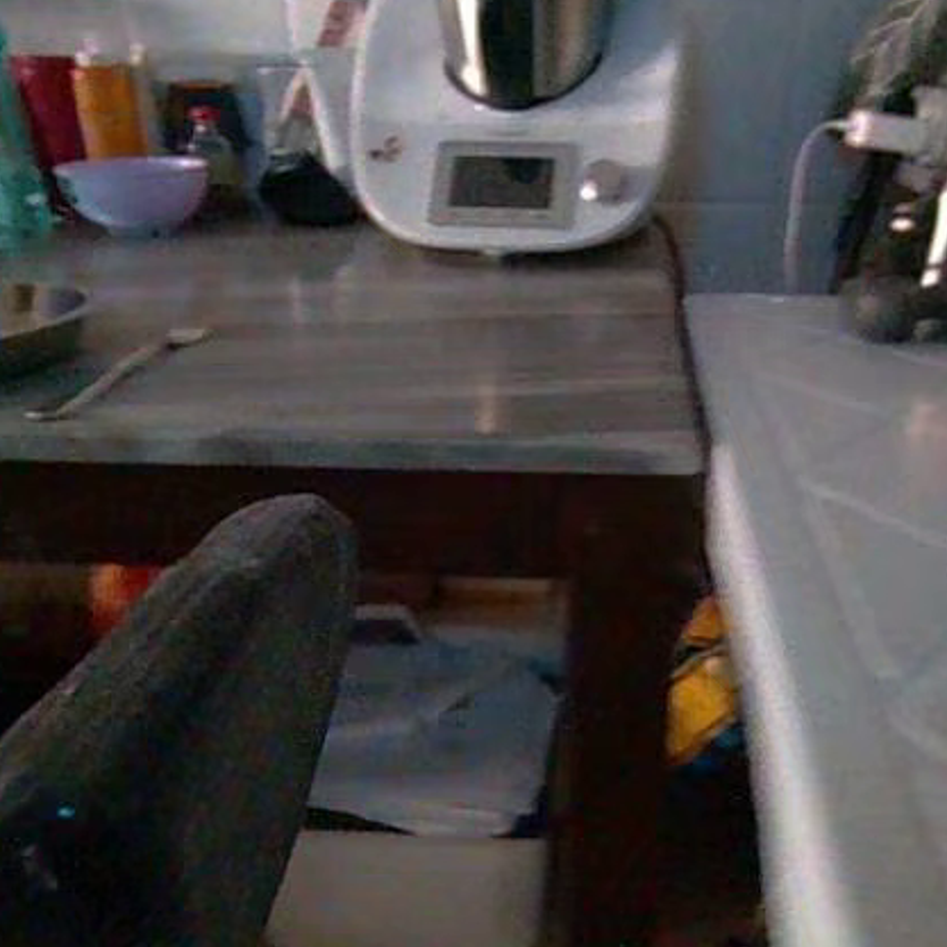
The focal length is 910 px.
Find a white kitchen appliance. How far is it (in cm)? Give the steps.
Location: (455, 171)
Endpoints: (353, 110), (675, 110)
Span in the image = 675 - 353 = 322 px
True span ~ 28.2 cm
Distance = focal length * true span / span in the image = 910 * 28.2 / 322 = 79.7 cm
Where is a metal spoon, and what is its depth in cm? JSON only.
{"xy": [187, 334], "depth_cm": 56.4}
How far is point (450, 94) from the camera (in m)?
0.799
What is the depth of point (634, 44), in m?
0.796
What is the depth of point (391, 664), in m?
0.985
